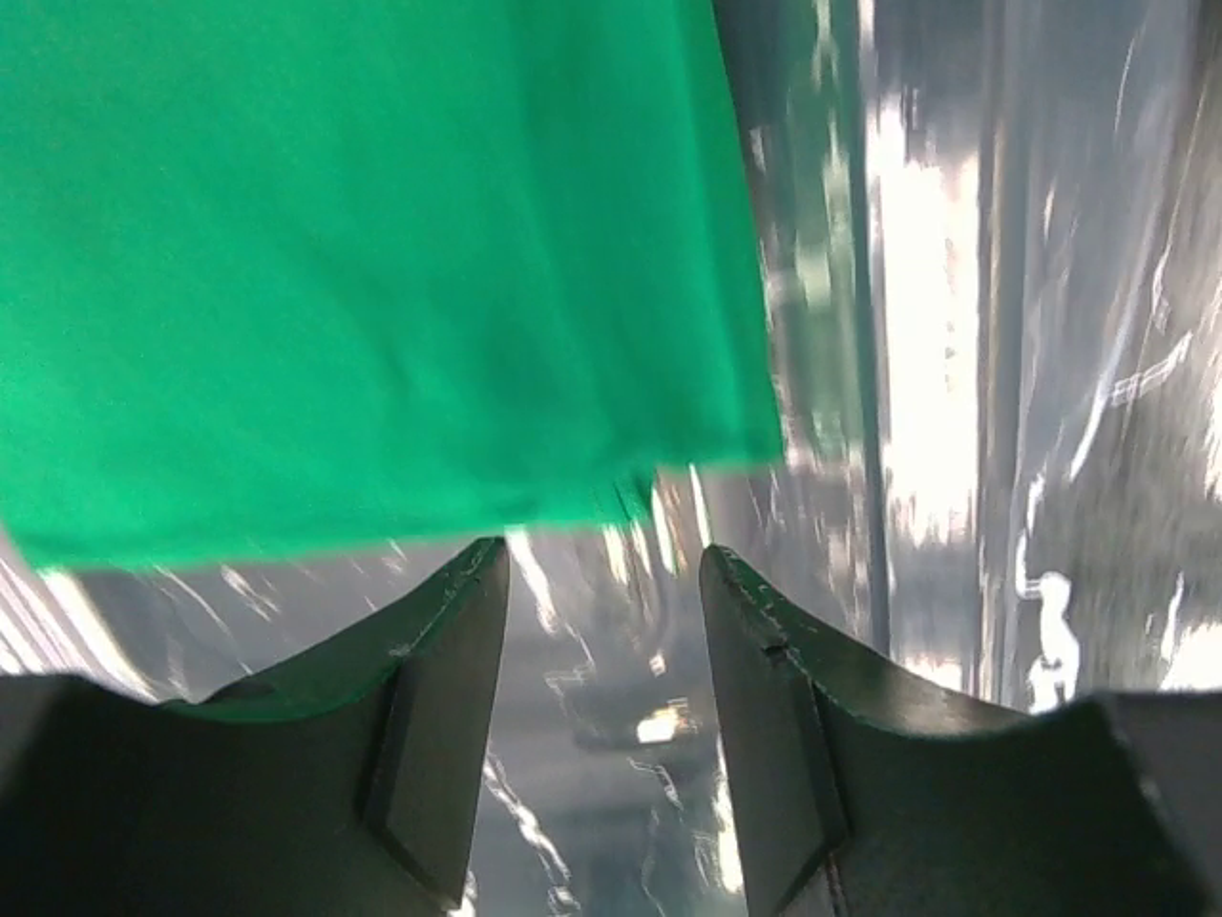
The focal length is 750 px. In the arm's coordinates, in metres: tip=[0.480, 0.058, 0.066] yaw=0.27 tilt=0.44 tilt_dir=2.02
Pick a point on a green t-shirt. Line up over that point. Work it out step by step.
Green t-shirt: at (363, 249)
Going straight down, the gripper lands at: (616, 493)
Offset right in the picture ≈ -0.053 m
Offset up in the picture ≈ 0.056 m
Picture right, in the arm's axes = (cos(yaw), sin(yaw)) = (cos(0.27), sin(0.27)) = (0.964, 0.267)
Picture up, in the arm's axes = (-sin(yaw), cos(yaw)) = (-0.267, 0.964)
Move = offset right × picture right + offset up × picture up = -0.053 × (0.964, 0.267) + 0.056 × (-0.267, 0.964) = (-0.066, 0.040) m
New position = tip + move = (0.480, 0.058) + (-0.066, 0.040) = (0.414, 0.098) m
Length of the move = √((-0.066)² + 0.040²) = 0.077 m
Lined up before moving (within 0.02 m)? 0.077 ≥ 0.02, so no
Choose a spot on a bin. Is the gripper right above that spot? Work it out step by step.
Bin: at (993, 383)
Going straight down, the gripper lands at: (616, 493)
Offset right in the picture ≈ 0.088 m
Offset up in the picture ≈ 0.025 m
Picture right, in the arm's axes = (cos(yaw), sin(yaw)) = (cos(0.27), sin(0.27)) = (0.964, 0.267)
Picture up, in the arm's axes = (-sin(yaw), cos(yaw)) = (-0.267, 0.964)
Move = offset right × picture right + offset up × picture up = 0.088 × (0.964, 0.267) + 0.025 × (-0.267, 0.964) = (0.078, 0.048) m
New position = tip + move = (0.480, 0.058) + (0.078, 0.048) = (0.558, 0.106) m
Length of the move = √(0.078² + 0.048²) = 0.092 m
Lined up (within 0.02 m)? 0.092 ≥ 0.02, so no
